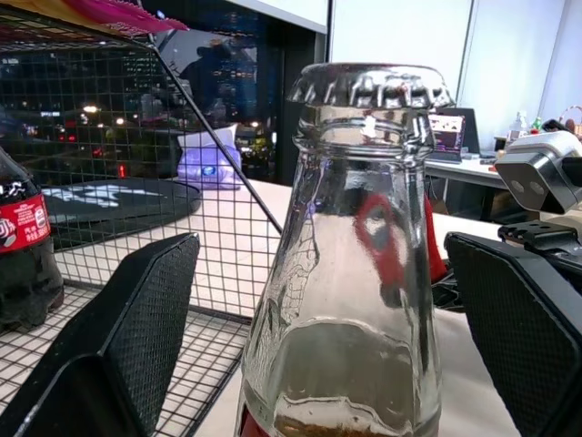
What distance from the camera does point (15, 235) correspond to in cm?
24.2

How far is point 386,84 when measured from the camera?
0.076 m

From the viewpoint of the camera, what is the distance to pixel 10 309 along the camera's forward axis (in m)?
0.255

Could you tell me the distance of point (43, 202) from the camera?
264mm

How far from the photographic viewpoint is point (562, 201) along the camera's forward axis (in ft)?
0.633

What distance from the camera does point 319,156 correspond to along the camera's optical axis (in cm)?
8.5

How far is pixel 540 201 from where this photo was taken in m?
0.205

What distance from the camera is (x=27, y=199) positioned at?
0.816ft

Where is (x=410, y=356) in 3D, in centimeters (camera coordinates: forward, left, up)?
(9.0, -2.9, -3.4)

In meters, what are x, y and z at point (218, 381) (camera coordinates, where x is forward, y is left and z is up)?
(0.225, 0.047, -0.101)

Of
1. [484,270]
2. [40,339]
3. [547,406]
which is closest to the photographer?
[547,406]

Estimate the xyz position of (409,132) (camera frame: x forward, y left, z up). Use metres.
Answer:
(0.080, -0.026, 0.020)

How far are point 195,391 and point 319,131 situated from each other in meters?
0.194

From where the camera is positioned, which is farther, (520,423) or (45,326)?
(45,326)

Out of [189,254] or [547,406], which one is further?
[189,254]

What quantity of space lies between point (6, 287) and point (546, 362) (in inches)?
12.18

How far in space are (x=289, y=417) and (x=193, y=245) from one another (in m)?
0.050

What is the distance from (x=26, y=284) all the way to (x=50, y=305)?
0.100ft

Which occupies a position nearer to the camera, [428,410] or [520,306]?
[520,306]

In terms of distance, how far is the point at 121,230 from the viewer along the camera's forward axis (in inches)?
17.71

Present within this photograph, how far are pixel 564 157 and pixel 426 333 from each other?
161 millimetres

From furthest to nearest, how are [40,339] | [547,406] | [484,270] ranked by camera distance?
[40,339] → [484,270] → [547,406]

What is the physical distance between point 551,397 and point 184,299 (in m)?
0.077
